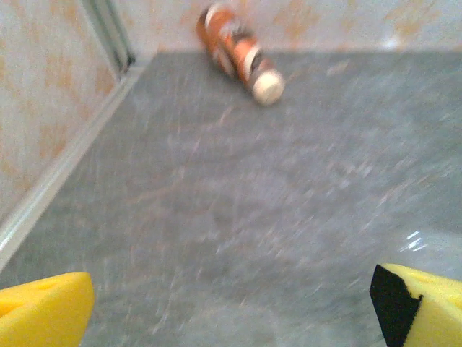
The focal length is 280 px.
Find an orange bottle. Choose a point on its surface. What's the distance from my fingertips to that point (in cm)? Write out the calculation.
Where the fingertips would meet: pixel (231, 279), depth ≈ 9.4 cm
Orange bottle: pixel (233, 47), depth ≈ 34.1 cm
Forward = object depth − fingertip depth = 34.1 − 9.4 = 24.7 cm
Right of the fingertips ≈ 0.6 cm
Down from the fingertips ≈ -18.7 cm
Distance = √(forward² + right² + down²) = √(24.7² + 0.6² + (-18.7)²) = 31.0 cm
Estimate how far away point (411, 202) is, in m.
0.23
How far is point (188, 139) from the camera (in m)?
0.32
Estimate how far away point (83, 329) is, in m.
0.09
